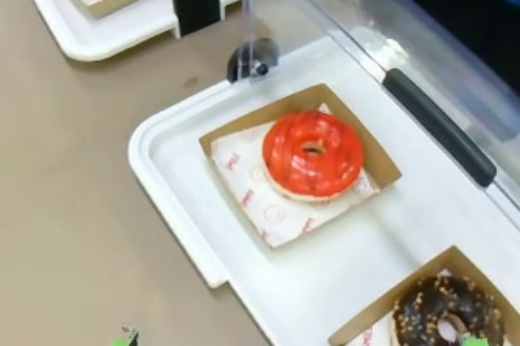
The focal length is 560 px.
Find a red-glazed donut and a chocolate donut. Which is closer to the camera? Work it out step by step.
Red-glazed donut: at (311, 152), depth ≈ 50.6 cm
Chocolate donut: at (438, 300), depth ≈ 43.8 cm
Depths: 43.8 < 50.6
Closer to the camera: chocolate donut
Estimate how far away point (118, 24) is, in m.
0.607
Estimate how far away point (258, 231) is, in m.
0.484
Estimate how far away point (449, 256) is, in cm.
46.4
